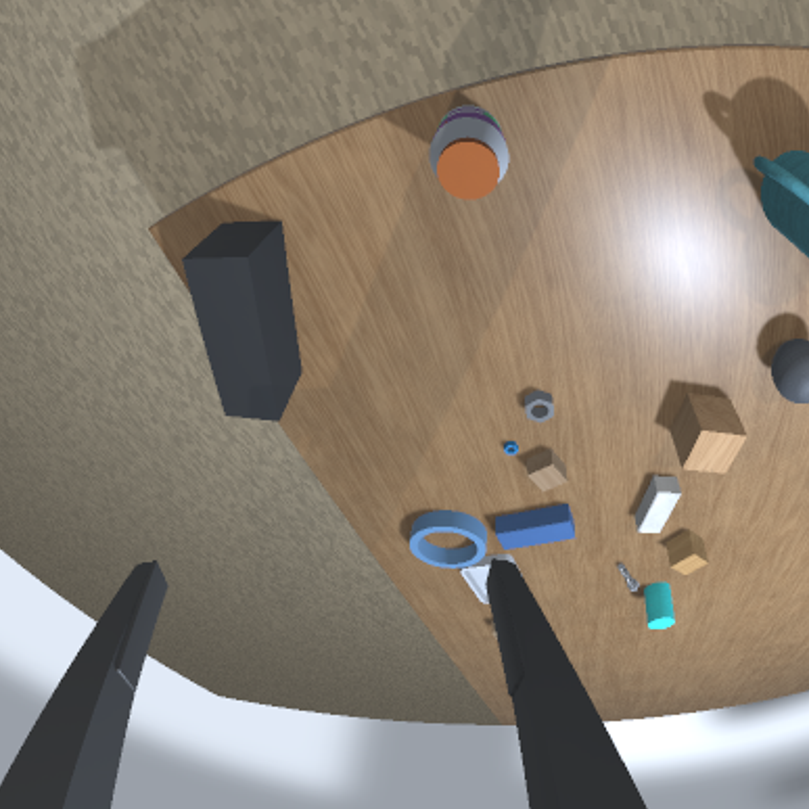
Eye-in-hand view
The lateral shift required before the jaws line up with the block near (x=546, y=469) is 189 millimetres right.
Relative to my fingers, the cube near (x=707, y=433) is on my right.
The off-center distance of point (x=212, y=195) from the gripper centerline is 110 millimetres left.
The sideways correction needed to align the end effector with the block near (x=247, y=316) is 75 millimetres left.
Right now, the ball is 416 millimetres from the gripper tips.
The distance between the lens and the cube near (x=707, y=433) is 350 millimetres.
